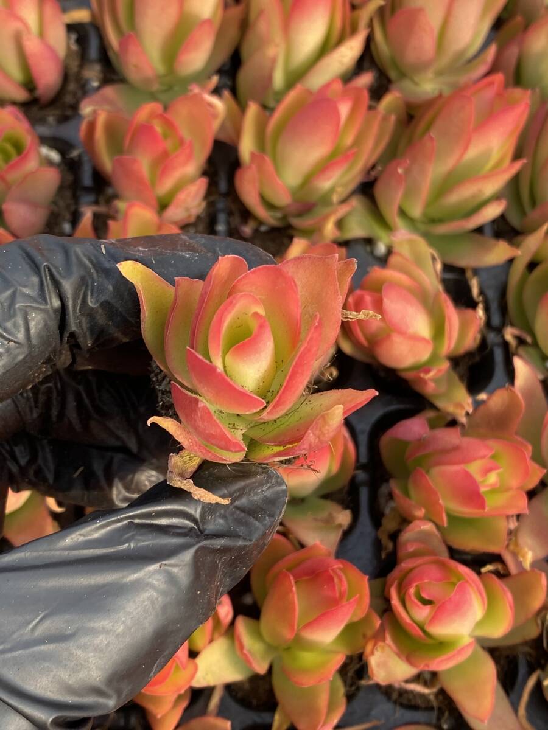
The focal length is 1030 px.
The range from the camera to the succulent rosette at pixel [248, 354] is twenty-two centimetres.
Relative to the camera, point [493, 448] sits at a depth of twenty-nine centimetres.
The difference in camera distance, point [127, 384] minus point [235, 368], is nine centimetres.
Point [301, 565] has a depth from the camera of twenty-eight centimetres.
